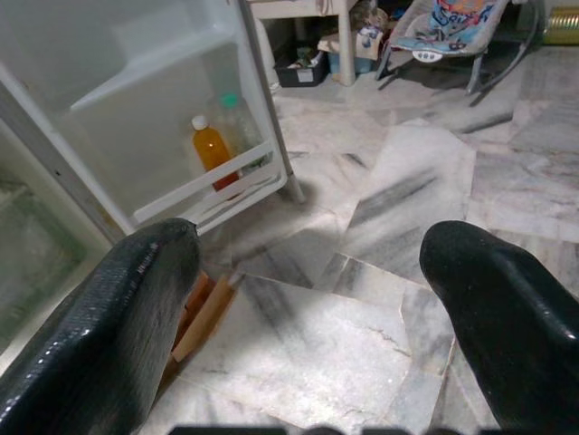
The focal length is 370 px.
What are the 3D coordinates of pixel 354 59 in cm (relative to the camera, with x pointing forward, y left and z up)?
(165.1, -28.8, 69.9)

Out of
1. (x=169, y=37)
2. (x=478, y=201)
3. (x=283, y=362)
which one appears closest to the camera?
(x=169, y=37)

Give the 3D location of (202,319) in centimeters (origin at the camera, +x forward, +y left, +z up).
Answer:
(91.0, 21.7, -25.6)

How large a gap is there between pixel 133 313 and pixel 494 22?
1.63m

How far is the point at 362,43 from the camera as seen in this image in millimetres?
1595

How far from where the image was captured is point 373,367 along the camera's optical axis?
31.24 inches

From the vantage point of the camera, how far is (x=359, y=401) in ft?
2.47

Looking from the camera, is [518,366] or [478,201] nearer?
[518,366]

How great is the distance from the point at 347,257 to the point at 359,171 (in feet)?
1.19

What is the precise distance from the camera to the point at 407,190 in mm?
1132

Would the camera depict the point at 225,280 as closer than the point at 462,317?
No

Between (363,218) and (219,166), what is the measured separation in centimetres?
50.1

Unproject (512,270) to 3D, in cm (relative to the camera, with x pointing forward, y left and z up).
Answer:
(6.9, -4.2, -1.0)

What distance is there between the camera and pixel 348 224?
108.7cm

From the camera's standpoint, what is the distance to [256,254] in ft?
3.54

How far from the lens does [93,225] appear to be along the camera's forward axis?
77.3 cm

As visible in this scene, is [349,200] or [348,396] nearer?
[348,396]

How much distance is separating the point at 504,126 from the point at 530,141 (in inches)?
4.37

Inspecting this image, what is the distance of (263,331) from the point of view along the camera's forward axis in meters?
0.90

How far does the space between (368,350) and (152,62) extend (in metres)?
0.72

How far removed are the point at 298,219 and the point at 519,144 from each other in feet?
2.44

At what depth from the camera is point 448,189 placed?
3.604ft

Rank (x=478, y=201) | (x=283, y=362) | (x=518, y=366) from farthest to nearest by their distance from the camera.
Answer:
(x=478, y=201)
(x=283, y=362)
(x=518, y=366)
